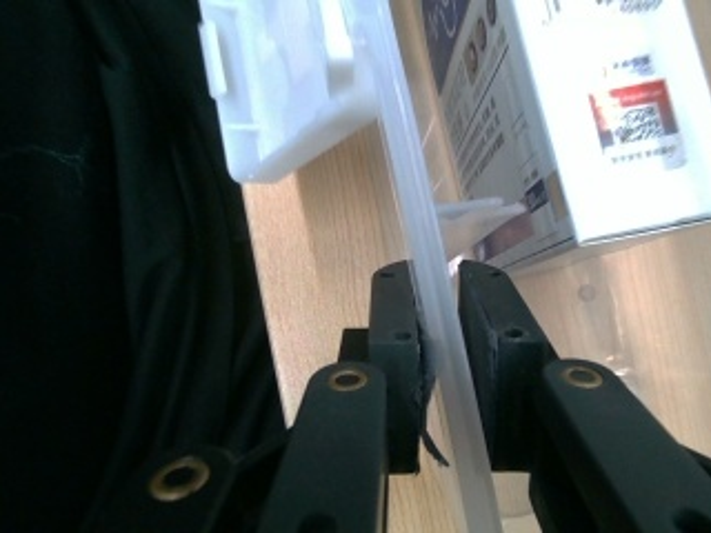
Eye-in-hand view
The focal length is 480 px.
Distance (the wall seen at x=416, y=238, pixel x=503, y=371) (mm): 24
pixel x=505, y=429 camera range (mm): 73
Euclidean distance pixel x=445, y=65 to pixel x=505, y=429 (mm): 126
farther item, pixel x=156, y=298 vs the wall seen at x=416, y=238: pixel x=156, y=298
foreground pick, pixel x=201, y=254 vs pixel x=292, y=225: pixel x=292, y=225
camera range to pixel x=703, y=145 (mm): 87
pixel x=503, y=371 range from camera (mm): 71
pixel x=445, y=65 depth estimate (mm): 158
